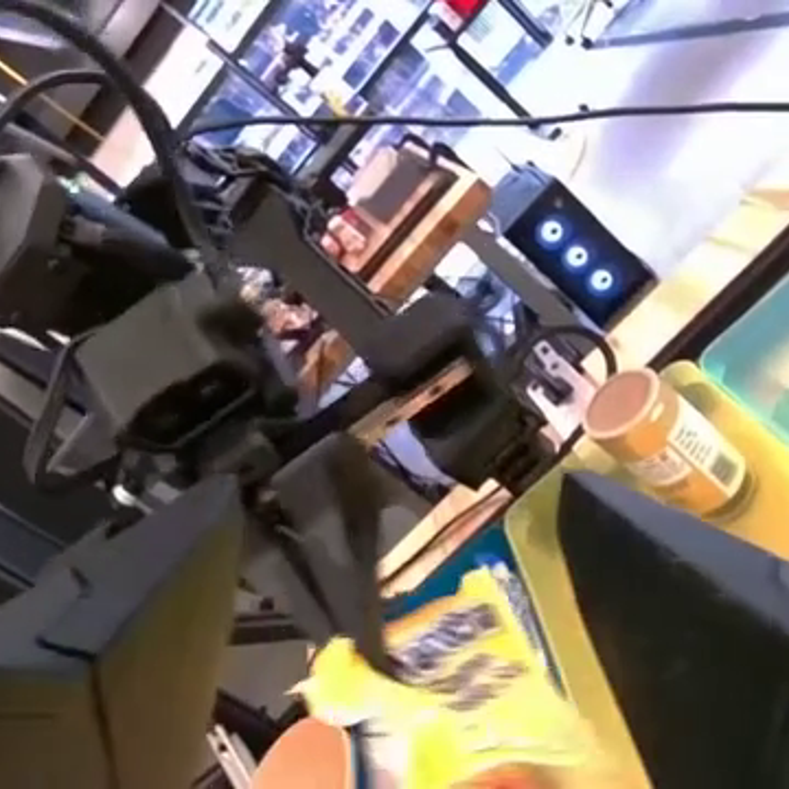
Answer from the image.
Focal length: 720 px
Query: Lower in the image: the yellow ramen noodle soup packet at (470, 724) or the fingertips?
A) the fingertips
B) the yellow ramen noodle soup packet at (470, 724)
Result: B
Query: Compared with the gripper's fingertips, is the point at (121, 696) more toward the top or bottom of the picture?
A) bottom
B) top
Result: A
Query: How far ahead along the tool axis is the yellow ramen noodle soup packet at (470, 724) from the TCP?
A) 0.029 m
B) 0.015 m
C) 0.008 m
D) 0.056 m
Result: D
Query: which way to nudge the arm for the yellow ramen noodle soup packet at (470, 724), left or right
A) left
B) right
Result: B
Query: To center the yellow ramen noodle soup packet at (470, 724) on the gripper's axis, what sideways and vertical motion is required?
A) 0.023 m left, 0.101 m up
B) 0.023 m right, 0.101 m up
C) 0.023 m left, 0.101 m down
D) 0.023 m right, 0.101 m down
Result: D
